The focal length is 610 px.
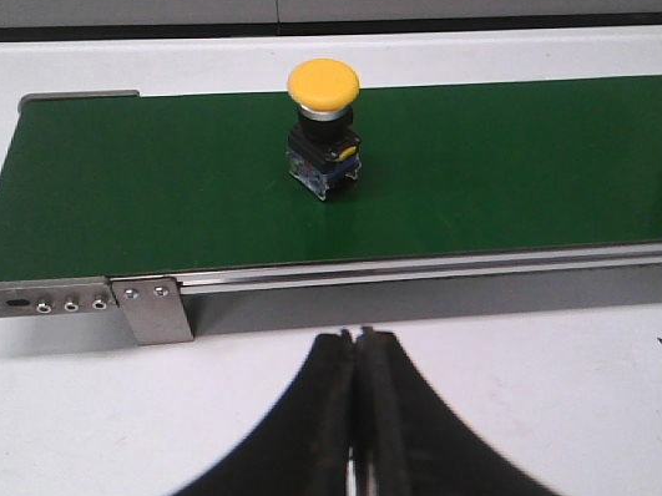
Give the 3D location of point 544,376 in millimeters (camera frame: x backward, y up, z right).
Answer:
(-374, -79, 131)

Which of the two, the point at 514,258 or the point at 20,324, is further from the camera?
the point at 20,324

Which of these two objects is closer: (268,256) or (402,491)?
(402,491)

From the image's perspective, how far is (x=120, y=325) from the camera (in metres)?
0.393

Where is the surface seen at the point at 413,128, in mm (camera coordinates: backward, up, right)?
(-407, 80, 55)

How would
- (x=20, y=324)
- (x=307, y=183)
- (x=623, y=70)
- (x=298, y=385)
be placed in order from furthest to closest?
1. (x=623, y=70)
2. (x=20, y=324)
3. (x=307, y=183)
4. (x=298, y=385)

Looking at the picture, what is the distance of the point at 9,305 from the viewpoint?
0.336 metres

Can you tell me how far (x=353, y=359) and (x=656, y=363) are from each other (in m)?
0.338

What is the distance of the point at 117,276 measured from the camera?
334 mm

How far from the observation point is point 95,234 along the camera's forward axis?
1.149 feet

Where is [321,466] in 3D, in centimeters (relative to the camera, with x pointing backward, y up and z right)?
(-7.4, -2.6, -0.1)

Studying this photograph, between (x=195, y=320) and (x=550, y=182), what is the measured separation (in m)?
0.241

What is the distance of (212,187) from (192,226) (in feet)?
0.104

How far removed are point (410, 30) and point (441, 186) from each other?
28.0cm

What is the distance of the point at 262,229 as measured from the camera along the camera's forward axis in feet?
1.159

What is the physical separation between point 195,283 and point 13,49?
363 mm

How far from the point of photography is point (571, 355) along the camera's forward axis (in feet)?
1.256

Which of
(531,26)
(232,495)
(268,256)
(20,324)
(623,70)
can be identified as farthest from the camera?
(531,26)

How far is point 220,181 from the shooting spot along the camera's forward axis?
0.377 metres

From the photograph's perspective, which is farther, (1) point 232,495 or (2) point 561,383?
(2) point 561,383

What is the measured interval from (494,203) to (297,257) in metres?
0.124

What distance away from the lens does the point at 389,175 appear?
1.247ft

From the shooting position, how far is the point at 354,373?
0.109 m
